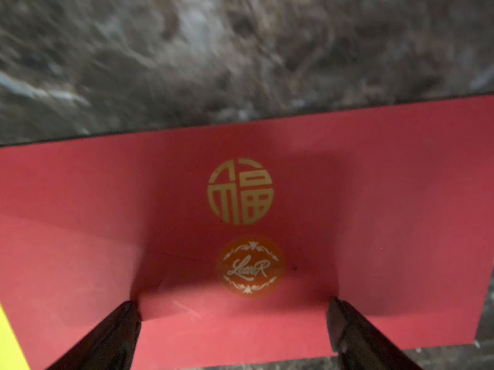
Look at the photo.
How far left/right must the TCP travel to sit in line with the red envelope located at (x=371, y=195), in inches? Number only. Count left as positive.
-2.2
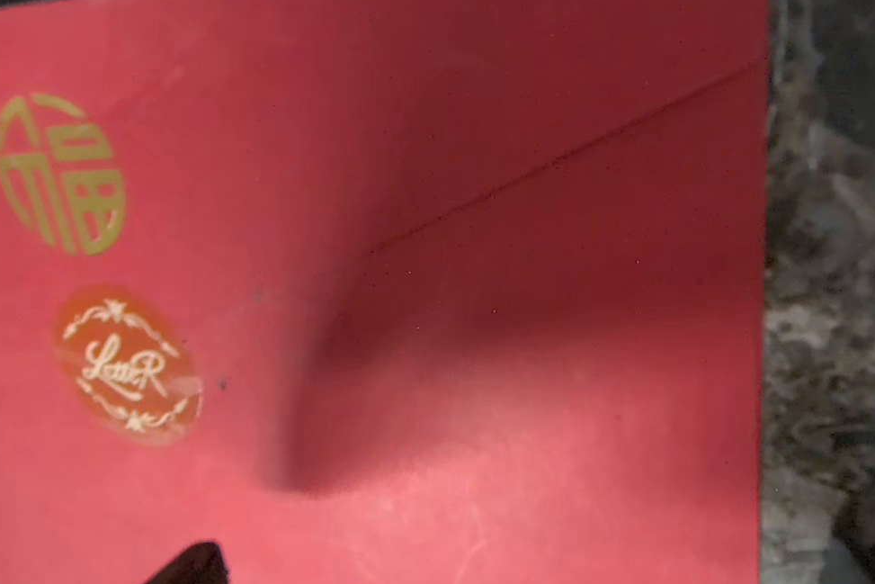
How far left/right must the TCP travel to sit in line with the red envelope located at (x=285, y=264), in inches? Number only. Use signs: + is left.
+1.5
